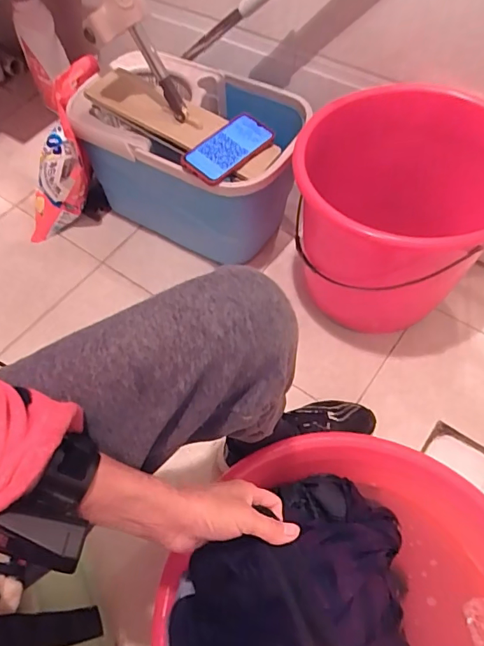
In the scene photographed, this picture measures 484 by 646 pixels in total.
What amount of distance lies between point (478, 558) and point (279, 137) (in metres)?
0.818

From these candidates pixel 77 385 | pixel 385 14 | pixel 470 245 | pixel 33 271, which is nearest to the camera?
pixel 77 385

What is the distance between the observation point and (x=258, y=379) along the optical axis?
0.377 meters

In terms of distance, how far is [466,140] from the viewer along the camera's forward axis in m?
0.813

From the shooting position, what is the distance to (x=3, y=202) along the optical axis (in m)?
1.176

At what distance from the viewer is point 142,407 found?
1.200ft

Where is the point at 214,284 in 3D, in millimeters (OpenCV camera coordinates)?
(-22, -30, 370)

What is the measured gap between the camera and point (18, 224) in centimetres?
113.5

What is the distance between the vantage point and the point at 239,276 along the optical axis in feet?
1.244

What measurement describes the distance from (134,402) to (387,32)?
2.589 ft

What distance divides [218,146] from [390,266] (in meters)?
0.361

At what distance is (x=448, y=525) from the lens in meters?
0.662

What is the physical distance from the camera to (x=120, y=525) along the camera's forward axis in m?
0.378

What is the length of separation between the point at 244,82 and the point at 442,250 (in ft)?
1.814

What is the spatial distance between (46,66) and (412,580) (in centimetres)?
136.9

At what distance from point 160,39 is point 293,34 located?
388 mm

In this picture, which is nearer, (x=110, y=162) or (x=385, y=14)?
(x=385, y=14)

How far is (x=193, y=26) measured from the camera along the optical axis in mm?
1073

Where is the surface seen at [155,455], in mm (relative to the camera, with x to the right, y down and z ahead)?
(-78, 118, 414)

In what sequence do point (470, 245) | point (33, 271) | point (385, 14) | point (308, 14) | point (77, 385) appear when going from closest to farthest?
point (77, 385)
point (470, 245)
point (385, 14)
point (308, 14)
point (33, 271)

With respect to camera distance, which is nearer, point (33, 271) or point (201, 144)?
point (201, 144)

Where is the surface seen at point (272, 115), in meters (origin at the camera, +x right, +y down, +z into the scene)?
(0.058, -0.417, 0.961)

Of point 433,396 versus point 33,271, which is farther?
point 33,271
